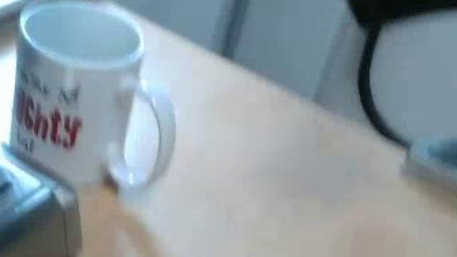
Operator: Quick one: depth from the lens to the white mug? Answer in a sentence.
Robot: The z-distance from the camera to the white mug is 503 mm.
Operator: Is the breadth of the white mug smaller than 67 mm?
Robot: Nope
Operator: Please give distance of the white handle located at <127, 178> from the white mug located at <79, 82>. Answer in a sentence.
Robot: The distance from the white handle located at <127, 178> to the white mug located at <79, 82> is 87 mm.
